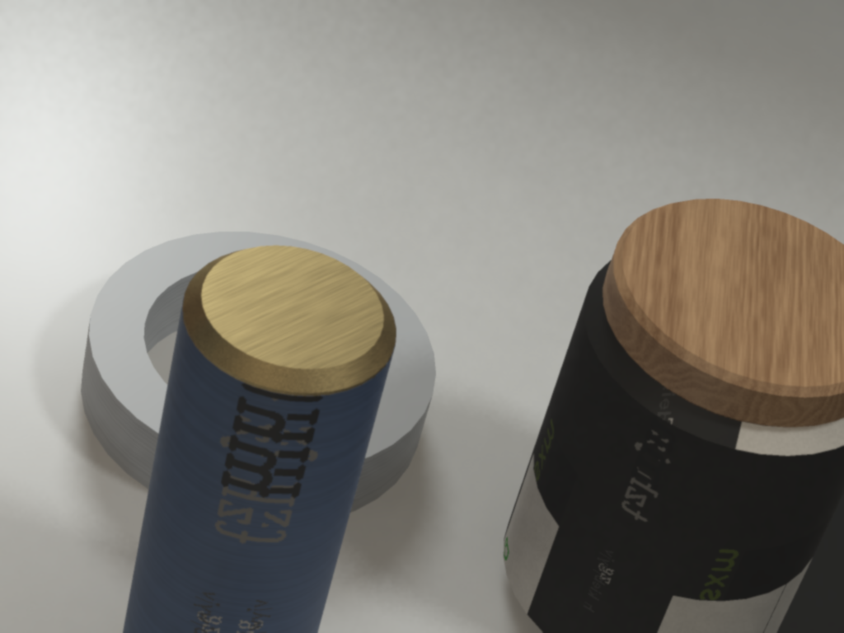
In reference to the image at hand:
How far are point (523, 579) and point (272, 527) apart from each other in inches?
4.84

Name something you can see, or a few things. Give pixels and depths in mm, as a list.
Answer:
- can (260, 443): 523 mm

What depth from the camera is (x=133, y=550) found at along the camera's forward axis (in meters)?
0.638

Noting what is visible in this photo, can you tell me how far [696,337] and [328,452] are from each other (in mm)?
106

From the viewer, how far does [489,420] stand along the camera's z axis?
712mm

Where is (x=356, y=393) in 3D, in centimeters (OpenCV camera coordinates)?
(-1.6, 1.8, 52.1)

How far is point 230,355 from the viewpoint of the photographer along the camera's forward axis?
1.684 feet

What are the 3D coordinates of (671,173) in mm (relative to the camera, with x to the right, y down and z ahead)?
(96, -55, 839)

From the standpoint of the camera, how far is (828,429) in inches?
22.76

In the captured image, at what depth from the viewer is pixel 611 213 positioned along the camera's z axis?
2.664ft

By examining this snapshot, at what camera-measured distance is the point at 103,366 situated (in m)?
0.659

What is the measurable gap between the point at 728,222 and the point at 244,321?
0.160 meters

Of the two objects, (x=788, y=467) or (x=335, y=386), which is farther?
(x=788, y=467)

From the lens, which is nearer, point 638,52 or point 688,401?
point 688,401

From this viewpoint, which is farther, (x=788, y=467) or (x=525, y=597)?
(x=525, y=597)

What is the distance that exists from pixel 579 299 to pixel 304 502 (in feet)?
0.823

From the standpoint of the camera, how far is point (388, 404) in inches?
26.48

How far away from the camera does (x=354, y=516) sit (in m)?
0.667
